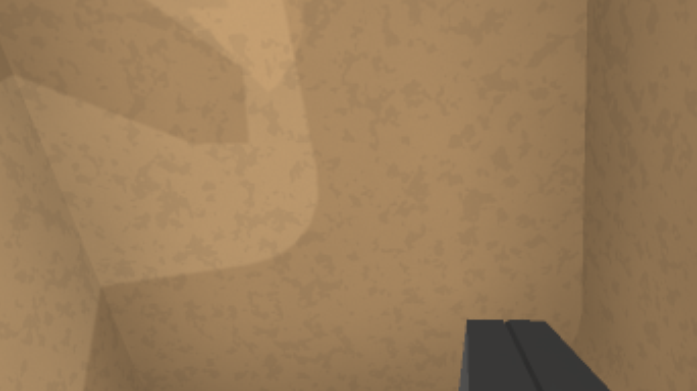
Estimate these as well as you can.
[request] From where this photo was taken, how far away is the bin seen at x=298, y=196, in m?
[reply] The bin seen at x=298, y=196 has a depth from the camera of 0.143 metres.
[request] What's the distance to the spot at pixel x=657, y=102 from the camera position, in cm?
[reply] The camera sees the spot at pixel x=657, y=102 at a depth of 10.0 centimetres.
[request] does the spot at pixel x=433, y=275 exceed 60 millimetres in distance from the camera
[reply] Yep
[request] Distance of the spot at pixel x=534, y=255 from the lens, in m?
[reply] Measured from the camera, the spot at pixel x=534, y=255 is 0.148 metres away.
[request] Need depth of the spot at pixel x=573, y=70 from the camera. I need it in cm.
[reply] Measured from the camera, the spot at pixel x=573, y=70 is 13.1 centimetres away.
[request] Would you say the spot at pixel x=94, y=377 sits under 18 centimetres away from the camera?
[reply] Yep
